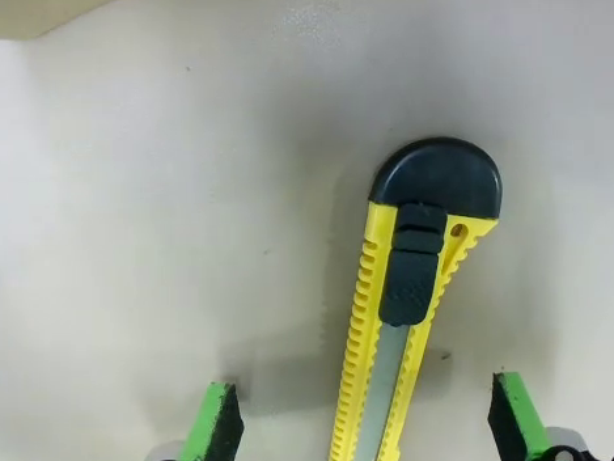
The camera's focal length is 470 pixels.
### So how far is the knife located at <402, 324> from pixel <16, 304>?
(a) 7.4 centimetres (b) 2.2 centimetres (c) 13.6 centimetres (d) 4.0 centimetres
(c)

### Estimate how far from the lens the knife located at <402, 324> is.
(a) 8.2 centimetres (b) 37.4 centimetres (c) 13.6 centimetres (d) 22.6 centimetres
(c)

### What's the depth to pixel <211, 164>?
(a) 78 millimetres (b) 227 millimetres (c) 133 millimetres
(c)

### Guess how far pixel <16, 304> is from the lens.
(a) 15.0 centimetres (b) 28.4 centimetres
(a)

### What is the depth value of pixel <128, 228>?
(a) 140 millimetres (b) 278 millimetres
(a)

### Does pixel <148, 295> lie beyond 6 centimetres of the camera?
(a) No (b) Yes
(b)

